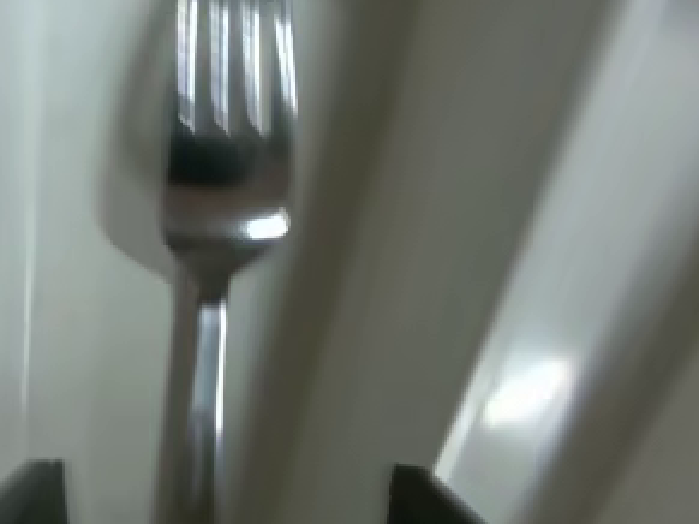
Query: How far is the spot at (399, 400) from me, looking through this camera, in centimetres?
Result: 18.0 cm
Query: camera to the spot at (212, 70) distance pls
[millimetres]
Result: 151 mm
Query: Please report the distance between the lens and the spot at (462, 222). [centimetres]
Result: 15.5 cm
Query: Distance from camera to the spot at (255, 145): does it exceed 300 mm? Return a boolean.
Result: false
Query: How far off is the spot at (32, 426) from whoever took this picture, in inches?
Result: 7.6 in
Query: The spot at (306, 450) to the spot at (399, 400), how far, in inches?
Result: 1.8 in
